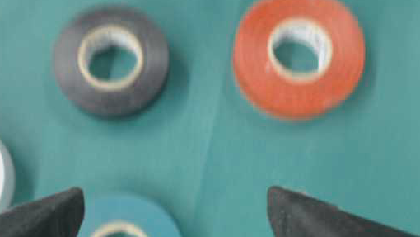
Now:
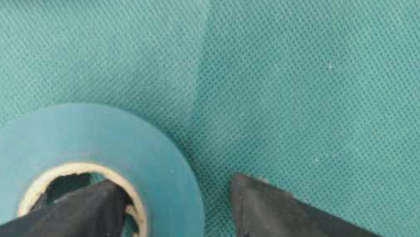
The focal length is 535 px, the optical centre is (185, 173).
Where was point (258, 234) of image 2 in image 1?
on the gripper
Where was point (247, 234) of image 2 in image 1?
on the gripper
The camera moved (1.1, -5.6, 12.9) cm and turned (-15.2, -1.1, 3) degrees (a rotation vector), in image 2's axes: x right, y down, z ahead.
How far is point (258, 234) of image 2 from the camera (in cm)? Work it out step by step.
In image 1: it moves with the camera, so can't triangulate
Estimated depth ≈ 12.2 cm
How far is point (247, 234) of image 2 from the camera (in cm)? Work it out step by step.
In image 1: it moves with the camera, so can't triangulate
Estimated depth ≈ 13.6 cm
